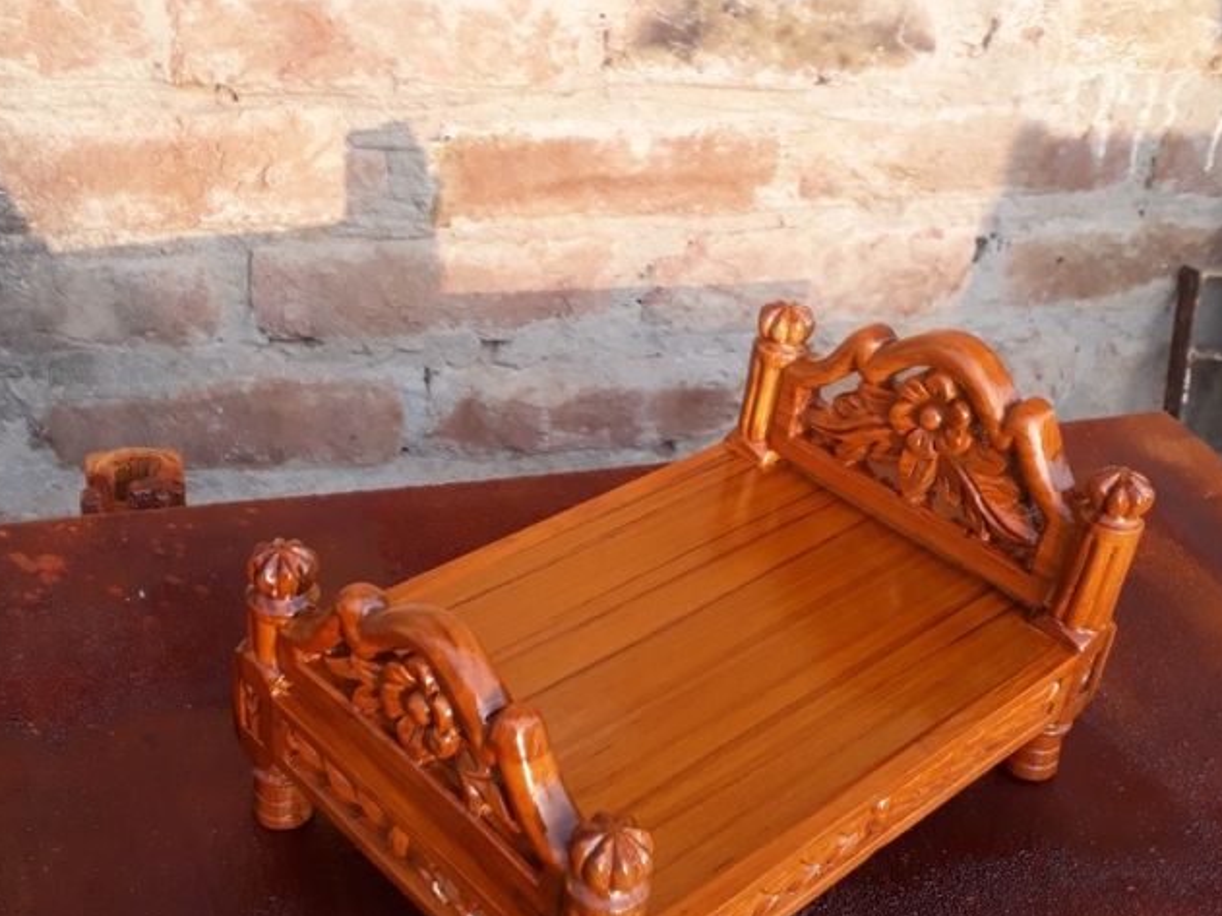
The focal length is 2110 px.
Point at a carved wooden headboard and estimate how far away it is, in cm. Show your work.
Pixel: (920, 444)
Endpoints: (758, 343), (1075, 541)
Span in pixels = √((1075 - 758)² + (541 - 343)²) = 374 px
Physical span ≈ 16.0 cm
Depth = focal length × physical span / span in pixels = 2110 × 16.0 / 374 = 90.3 cm
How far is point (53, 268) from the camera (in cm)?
115.7
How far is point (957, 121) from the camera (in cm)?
127.8
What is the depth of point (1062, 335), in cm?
140.4
